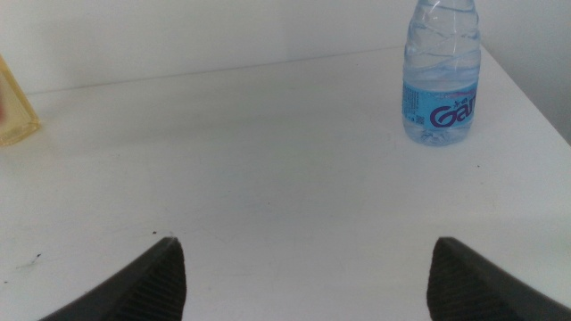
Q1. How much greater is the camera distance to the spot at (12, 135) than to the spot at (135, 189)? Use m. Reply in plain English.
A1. It's 0.121 metres farther away.

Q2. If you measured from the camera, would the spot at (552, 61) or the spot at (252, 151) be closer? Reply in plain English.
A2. Closer: the spot at (252, 151)

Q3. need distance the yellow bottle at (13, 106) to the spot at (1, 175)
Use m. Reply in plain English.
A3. Around 0.107 metres, point to point.

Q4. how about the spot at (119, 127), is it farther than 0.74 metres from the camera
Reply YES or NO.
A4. NO

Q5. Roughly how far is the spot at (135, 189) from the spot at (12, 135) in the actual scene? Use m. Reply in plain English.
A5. About 0.245 metres apart.

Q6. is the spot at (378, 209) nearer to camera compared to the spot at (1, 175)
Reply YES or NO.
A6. YES

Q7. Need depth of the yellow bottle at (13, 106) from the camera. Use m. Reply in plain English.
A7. I'd estimate 0.519 metres.

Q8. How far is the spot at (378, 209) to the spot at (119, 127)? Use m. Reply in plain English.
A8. About 0.344 metres apart.

